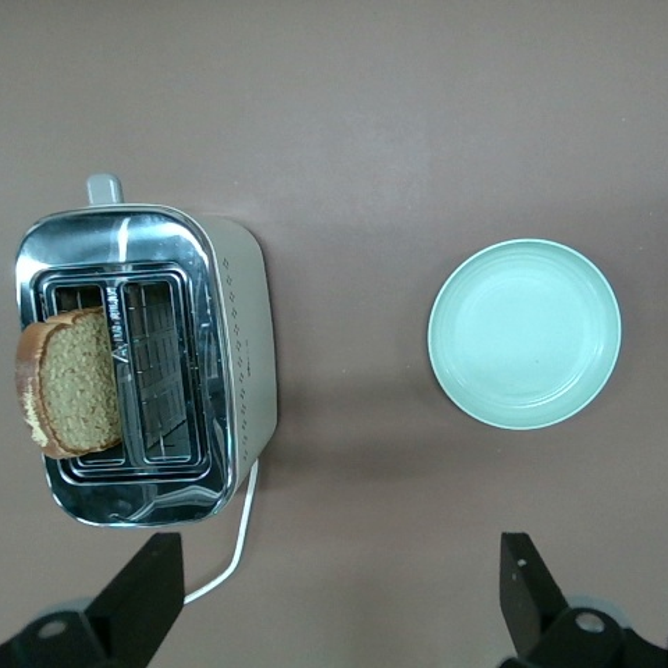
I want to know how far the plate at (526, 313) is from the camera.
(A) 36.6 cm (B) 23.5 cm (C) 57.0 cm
C
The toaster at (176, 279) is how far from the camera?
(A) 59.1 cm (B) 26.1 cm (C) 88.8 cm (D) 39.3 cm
D
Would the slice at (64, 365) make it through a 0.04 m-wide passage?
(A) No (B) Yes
A
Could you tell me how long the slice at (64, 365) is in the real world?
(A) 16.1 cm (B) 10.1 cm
B
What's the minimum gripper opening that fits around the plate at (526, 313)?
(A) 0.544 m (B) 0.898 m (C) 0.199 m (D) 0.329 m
C
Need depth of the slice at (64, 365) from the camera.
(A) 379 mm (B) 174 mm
A
